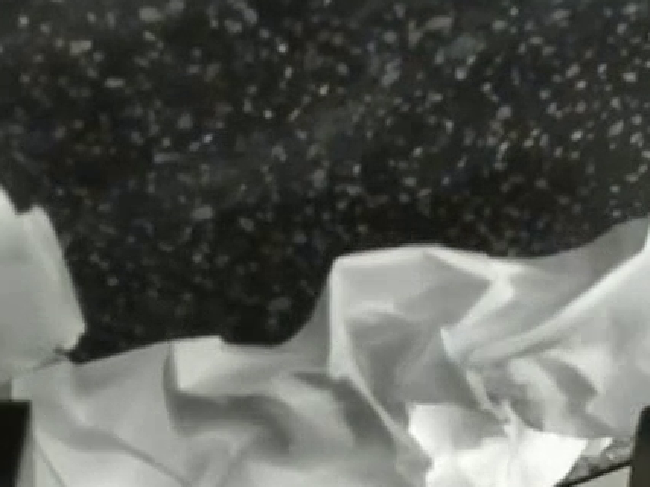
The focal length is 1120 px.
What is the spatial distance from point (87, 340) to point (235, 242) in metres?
0.03

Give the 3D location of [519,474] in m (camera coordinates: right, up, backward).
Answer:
(0.028, -0.035, -0.174)

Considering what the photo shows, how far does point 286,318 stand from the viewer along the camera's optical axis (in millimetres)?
201

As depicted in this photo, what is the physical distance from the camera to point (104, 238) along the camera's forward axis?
0.18 meters

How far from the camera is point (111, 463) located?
0.16 meters

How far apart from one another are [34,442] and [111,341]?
4.2 cm

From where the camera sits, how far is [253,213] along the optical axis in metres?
0.18

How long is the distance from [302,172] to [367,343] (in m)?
0.03

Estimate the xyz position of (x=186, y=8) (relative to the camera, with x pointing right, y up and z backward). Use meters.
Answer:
(-0.019, 0.033, -0.155)

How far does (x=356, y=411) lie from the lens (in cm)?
16.3

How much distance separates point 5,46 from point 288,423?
2.64 inches

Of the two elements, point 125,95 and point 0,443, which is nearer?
point 0,443

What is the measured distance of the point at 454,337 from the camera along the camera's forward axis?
6.33 inches

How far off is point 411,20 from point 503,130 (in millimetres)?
28

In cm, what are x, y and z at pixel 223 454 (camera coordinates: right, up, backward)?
(-1.5, -3.1, -16.1)

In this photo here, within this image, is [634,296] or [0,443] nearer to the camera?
[0,443]

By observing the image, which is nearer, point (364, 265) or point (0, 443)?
point (0, 443)

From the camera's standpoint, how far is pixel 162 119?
166 mm

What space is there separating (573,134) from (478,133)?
0.02m

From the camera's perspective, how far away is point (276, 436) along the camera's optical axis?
16.2 cm

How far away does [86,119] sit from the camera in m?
0.16
